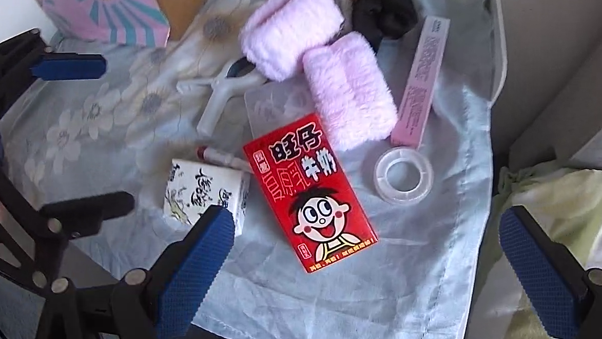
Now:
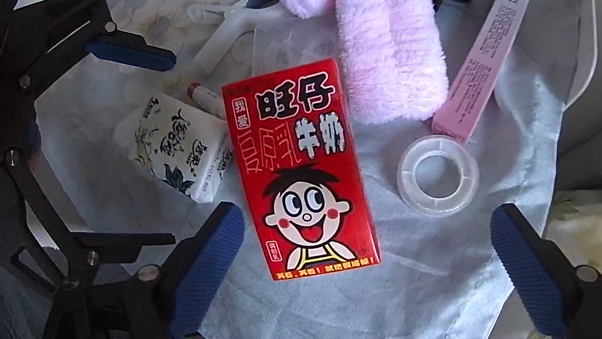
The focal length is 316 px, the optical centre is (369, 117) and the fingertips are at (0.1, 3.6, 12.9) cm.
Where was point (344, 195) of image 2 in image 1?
[343, 200]
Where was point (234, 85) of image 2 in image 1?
[252, 143]
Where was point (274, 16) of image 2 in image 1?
[253, 81]
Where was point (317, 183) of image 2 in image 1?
[324, 196]
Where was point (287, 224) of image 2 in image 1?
[309, 229]
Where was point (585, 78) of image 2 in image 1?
[500, 78]
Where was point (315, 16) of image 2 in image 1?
[288, 78]
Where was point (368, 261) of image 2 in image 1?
[369, 241]
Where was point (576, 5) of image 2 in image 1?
[488, 19]
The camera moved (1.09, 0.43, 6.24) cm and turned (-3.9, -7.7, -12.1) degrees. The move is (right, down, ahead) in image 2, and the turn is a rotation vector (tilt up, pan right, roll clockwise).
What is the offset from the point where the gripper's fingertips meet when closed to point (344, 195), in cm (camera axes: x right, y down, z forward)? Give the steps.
Same point in image 1: (343, 200)
Lens distortion: small
Without the rotation = (343, 200) rotated by (3.9, 7.7, 12.1) degrees = (371, 174)
Disparity in x = 371 − 344 = 27 px
Pixels from centre = 371 − 369 = 2 px
Depth = (focal length × move right − pixels from centre × move ahead) / disparity = (316 × 1.09 − 2 × 6.24) / 27 = (344.44 − 12.48) / 27 = 331.96 / 27 = 12.3 cm
Right of the camera = (x − centre x) × depth / focal length = (344 − 369) × 12.3 / 316 = -1.0 cm
Down from the camera = (y − centre y) × depth / focal length = (195 − 117) × 12.3 / 316 = 3.0 cm
Offset = (right, down, depth) − fingertips = (-1.0, 3.0, 12.3) − (0.1, 3.6, 12.9) = (-1.1, -0.6, -0.6) cm
Between the fingers? yes
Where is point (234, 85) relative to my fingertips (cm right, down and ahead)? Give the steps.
Same point in image 1: (252, 143)
Lens distortion: small
Without the rotation = (252, 143) rotated by (3.9, 7.7, 12.1) degrees = (298, 101)
Disparity in x = 298 − 234 = 64 px
Pixels from centre = 298 − 369 = -71 px
Depth = (focal length × move right − pixels from centre × move ahead) / disparity = (316 × 1.09 − (-71) × 6.24) / 64 = (344.44 − (-443.04)) / 64 = 787.48 / 64 = 12.3 cm
Right of the camera ≈ -5.7 cm
Down from the camera ≈ -1.3 cm
Offset = (right, down, depth) − fingertips = (-5.7, -1.3, 12.3) − (0.1, 3.6, 12.9) = (-5.8, -4.9, -0.6) cm
Between the fingers? no
